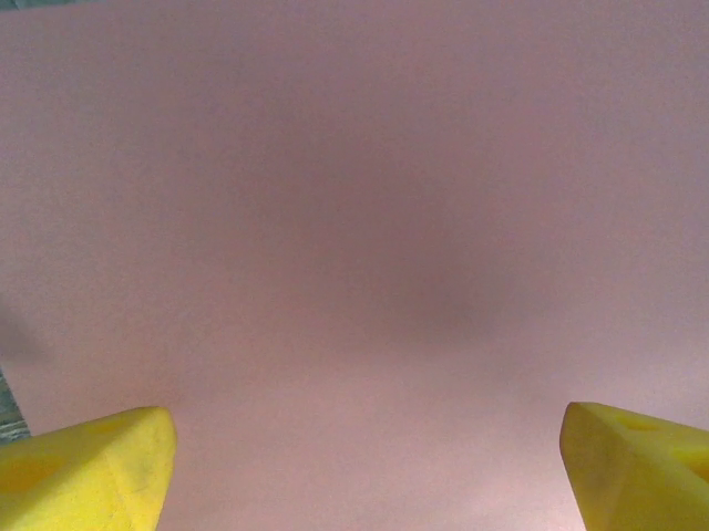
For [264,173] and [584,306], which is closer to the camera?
[264,173]

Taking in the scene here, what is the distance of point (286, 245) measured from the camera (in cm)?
9.8

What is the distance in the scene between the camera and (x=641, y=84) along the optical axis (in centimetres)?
10.8

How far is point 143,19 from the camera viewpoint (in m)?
0.081

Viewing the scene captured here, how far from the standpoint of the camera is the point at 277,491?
114 millimetres

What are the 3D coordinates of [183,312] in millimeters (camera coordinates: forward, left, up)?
(96, 39, -10)

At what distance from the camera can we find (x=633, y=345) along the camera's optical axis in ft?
0.424

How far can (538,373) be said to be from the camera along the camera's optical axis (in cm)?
12.4

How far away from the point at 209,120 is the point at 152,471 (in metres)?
0.071

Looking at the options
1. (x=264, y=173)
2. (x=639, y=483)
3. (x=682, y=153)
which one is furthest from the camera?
(x=682, y=153)

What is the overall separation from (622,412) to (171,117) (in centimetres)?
10.6

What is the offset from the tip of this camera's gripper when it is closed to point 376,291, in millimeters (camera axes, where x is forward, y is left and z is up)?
(13, -3, 29)

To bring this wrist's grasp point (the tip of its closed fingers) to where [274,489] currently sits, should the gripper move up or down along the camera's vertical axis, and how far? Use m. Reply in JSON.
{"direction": "down", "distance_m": 0.024}

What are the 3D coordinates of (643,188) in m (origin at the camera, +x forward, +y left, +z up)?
(0.116, -0.076, 0.021)

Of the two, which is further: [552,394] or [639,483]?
[552,394]

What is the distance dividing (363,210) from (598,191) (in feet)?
0.208

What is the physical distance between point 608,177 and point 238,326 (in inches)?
3.97

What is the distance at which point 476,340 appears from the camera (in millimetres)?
116

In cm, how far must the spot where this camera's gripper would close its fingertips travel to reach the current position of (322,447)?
2.6

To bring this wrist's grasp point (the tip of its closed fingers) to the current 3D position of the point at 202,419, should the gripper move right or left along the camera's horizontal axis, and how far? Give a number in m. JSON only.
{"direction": "left", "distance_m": 0.039}

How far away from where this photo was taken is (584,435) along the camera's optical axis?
0.084m

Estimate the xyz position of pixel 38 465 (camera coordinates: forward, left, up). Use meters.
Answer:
(0.071, 0.053, -0.033)

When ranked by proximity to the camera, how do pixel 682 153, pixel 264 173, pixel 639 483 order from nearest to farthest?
pixel 639 483, pixel 264 173, pixel 682 153

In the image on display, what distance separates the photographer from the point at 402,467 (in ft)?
0.396

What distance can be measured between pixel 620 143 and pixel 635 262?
0.112ft

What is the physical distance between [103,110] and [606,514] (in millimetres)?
121
